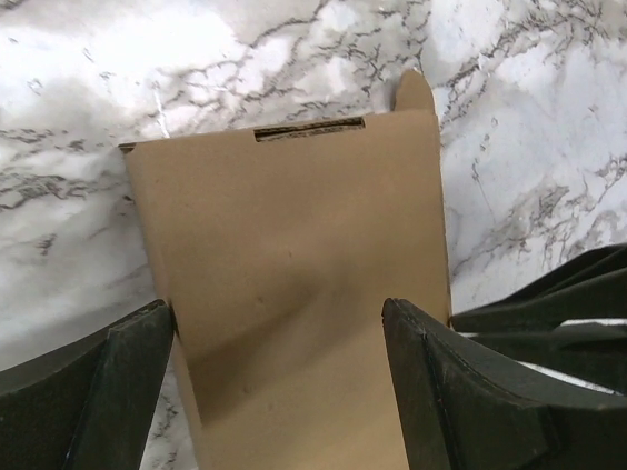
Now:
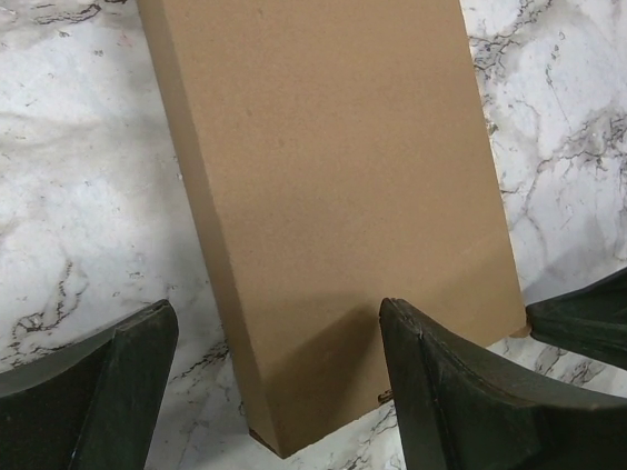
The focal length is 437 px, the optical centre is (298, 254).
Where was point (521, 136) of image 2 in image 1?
hidden
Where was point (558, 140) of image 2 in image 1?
[480, 236]
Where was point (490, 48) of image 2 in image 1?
hidden
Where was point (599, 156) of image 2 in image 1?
[524, 238]
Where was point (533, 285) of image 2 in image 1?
hidden
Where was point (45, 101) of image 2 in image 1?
out of view
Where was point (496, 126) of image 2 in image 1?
hidden
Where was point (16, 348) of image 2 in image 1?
out of view
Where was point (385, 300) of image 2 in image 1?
on the gripper
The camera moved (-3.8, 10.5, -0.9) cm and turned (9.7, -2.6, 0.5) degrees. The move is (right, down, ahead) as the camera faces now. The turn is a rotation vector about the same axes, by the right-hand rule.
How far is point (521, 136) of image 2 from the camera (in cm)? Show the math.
Same point in image 1: hidden, so can't triangulate
Depth by eye ≈ 25.5 cm
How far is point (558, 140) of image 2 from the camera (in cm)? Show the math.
Same point in image 1: (480, 236)
Lens distortion: small
Without the rotation = (480, 236) rotated by (-9.7, 2.6, -0.5) degrees = (505, 309)
Shift in y = 309 - 140 = 169 px
Pixels from centre = 309 - 254 = 55 px
Depth = (focal length · move down - pixels from centre · move ahead) / shift = (437 · 10.5 - 55 · (-0.9)) / 169 = (4588.5 - (-49.5)) / 169 = 4638 / 169 = 27.4 cm
